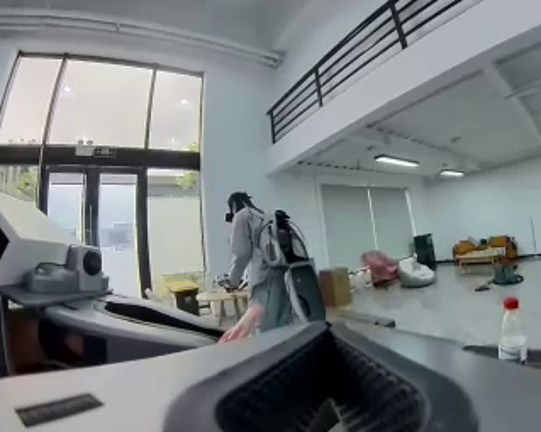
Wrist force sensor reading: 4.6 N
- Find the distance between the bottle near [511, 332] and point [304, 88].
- approximately 3.86 metres
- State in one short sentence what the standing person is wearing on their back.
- The person has a backpack on their back.
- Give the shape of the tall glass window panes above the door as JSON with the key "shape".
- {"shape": "rectangular"}
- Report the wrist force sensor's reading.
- 4.6 N
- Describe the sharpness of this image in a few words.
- Slightly soft and low resolution
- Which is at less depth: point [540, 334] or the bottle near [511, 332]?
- the bottle near [511, 332]
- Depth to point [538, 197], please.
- approximately 3.71 metres
